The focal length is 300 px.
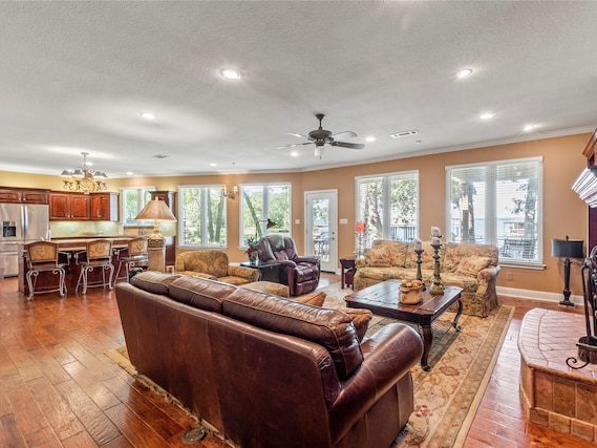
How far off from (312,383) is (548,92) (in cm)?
392

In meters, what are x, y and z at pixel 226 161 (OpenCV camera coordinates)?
(-1.70, -1.49, 7.16)

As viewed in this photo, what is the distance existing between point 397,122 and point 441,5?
2.33 meters

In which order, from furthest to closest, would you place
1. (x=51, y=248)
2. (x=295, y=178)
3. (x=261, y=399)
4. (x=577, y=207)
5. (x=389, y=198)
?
(x=295, y=178) > (x=389, y=198) > (x=51, y=248) > (x=577, y=207) > (x=261, y=399)

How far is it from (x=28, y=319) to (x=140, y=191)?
5764mm

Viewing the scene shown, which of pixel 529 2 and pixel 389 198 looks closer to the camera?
pixel 529 2

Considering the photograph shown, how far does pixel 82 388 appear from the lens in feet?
8.03

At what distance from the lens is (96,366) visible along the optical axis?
2804mm

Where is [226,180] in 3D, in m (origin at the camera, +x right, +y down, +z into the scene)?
(-2.03, -1.22, 8.57)

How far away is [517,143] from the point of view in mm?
4871

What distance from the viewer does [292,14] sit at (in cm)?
202

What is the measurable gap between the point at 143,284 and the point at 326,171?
591 centimetres

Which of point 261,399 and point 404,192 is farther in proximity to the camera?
point 404,192

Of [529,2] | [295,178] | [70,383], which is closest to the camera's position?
[529,2]

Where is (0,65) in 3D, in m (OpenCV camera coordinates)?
(-2.63, -1.41, 2.78)

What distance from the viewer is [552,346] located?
2.15 m

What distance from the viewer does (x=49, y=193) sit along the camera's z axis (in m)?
8.17

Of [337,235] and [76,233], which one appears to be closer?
[337,235]

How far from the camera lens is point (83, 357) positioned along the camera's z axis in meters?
2.99

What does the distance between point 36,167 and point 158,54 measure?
7710 mm

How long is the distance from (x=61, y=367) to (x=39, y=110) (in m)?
3.13

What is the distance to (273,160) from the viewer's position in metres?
6.99

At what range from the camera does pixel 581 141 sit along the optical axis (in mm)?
4355
